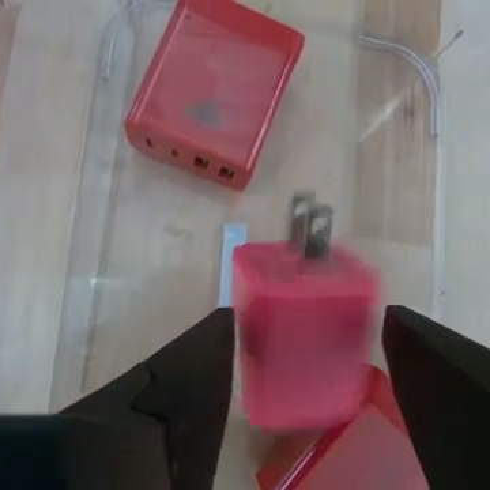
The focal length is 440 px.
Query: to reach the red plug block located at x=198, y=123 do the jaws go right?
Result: nope
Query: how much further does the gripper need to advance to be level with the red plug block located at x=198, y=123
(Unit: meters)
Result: ~0.051 m
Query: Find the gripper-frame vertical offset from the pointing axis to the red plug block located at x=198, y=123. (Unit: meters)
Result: 0.045 m up
